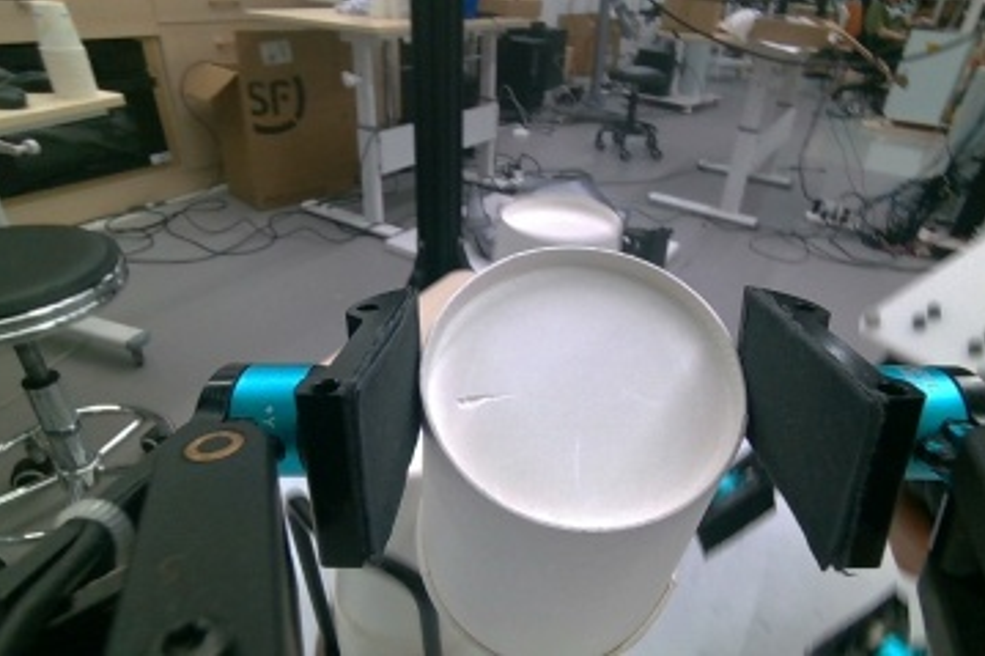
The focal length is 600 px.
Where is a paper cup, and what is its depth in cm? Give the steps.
Pixel: (544, 220)
Opposite edges: (497, 229), (618, 218)
Span in pixels = sqrt((618 - 497)^2 + (229 - 218)^2) = 121 px
True span ≈ 5.5 cm
Distance = focal length * true span / span in pixels = 600 * 5.5 / 121 = 27.3 cm
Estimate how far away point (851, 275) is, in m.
2.211
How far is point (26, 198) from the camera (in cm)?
206.2
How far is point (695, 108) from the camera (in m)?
4.295
